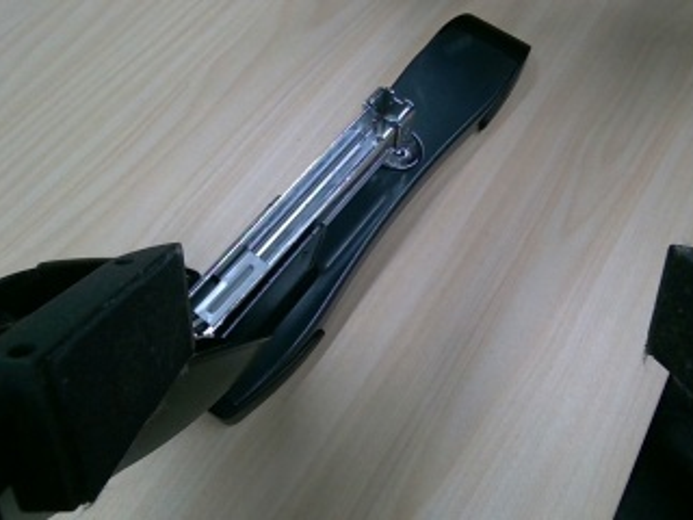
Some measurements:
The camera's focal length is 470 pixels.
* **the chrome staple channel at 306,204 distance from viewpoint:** 18.0 cm
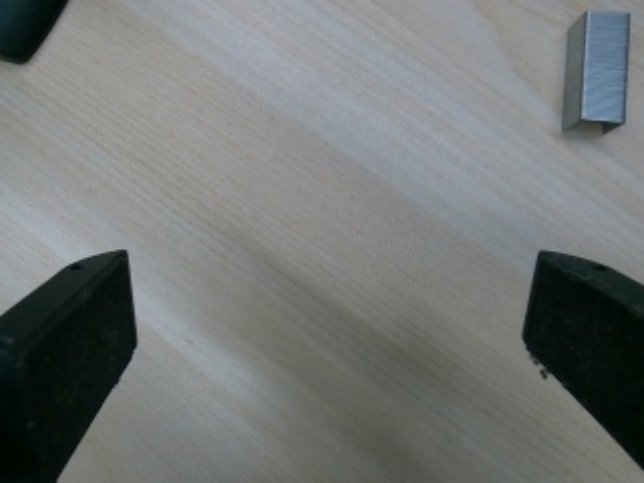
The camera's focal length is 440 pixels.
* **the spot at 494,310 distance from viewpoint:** 13.4 cm
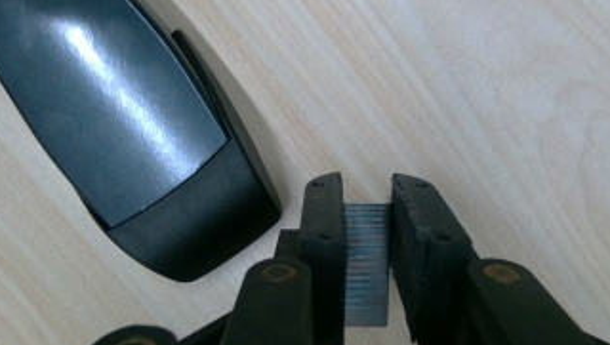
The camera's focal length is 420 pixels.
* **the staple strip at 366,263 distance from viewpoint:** 9.5 cm
